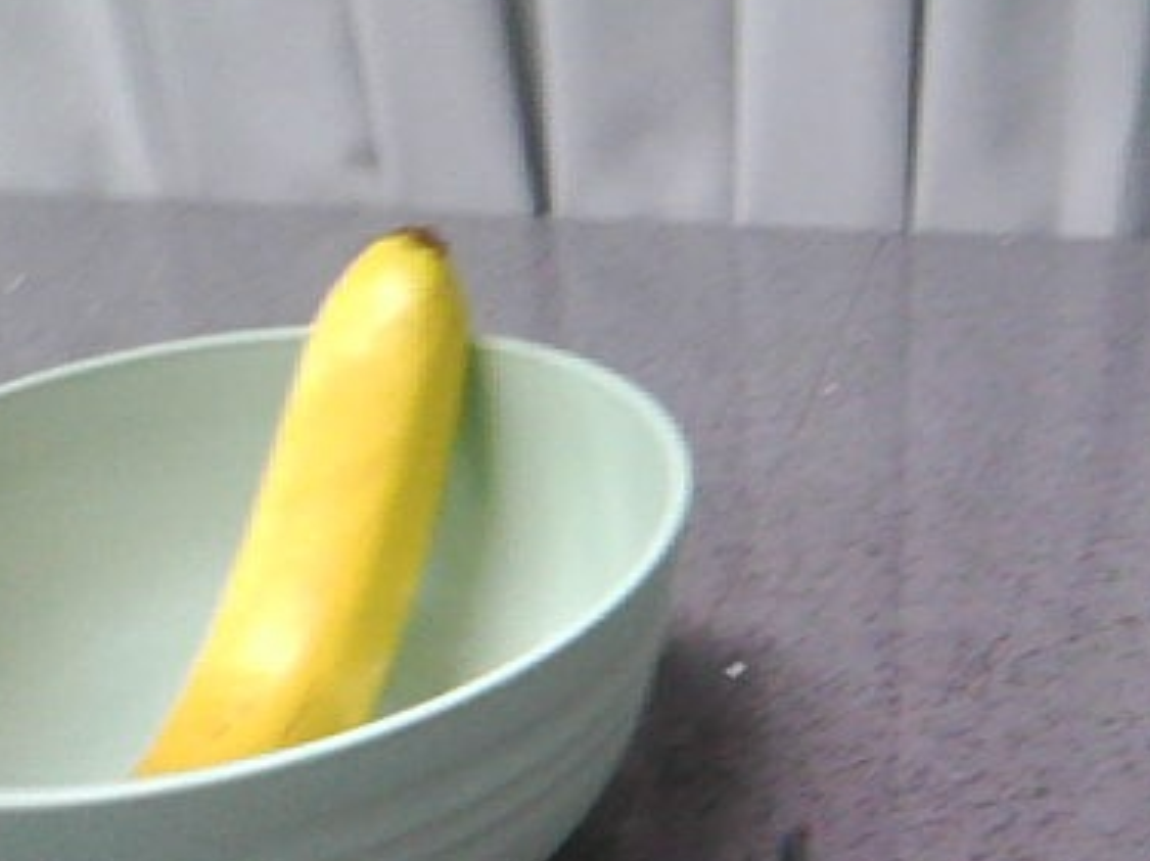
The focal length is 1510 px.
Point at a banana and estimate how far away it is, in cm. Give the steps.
Pixel: (305, 635)
Opposite edges: (258, 493), (423, 558)
Apparent size = sqrt((423 - 258)^2 + (558 - 493)^2) = 177 px
True size ≈ 4.1 cm
Distance = focal length * true size / apparent size = 1510 * 4.1 / 177 = 35.0 cm
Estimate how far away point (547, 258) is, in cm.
74.5
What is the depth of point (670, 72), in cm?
75.9
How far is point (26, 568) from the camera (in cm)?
37.9
